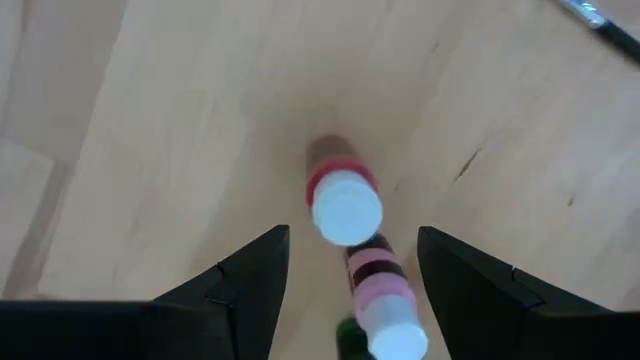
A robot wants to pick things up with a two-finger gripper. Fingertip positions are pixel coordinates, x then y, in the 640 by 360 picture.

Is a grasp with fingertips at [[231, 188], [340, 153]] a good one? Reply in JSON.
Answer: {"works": false, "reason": "finger_hits_object"}

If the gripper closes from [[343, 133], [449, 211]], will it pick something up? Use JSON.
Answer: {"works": false, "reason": "slips"}

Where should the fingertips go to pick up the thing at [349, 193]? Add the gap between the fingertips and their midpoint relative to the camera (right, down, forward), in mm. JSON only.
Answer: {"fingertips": [[287, 205], [393, 168]], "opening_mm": 53, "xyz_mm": [8, 2, 154]}

